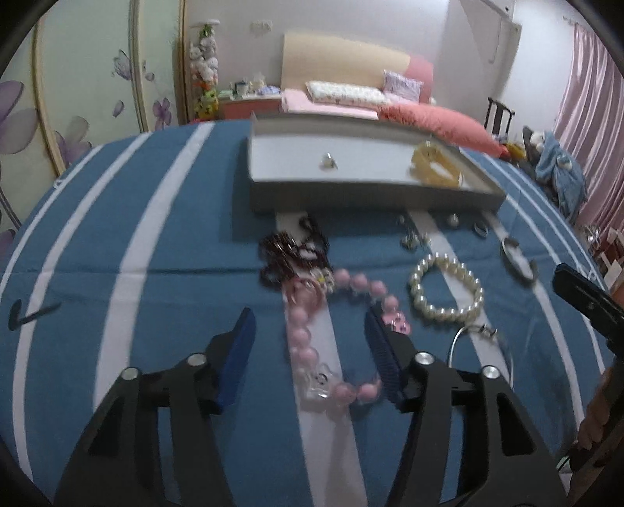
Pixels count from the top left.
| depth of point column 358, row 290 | 0.157 m. |
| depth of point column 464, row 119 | 1.084 m. |
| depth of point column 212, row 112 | 1.623 m. |
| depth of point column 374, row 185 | 0.197 m. |
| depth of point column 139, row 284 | 0.142 m. |
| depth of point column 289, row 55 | 1.497 m. |
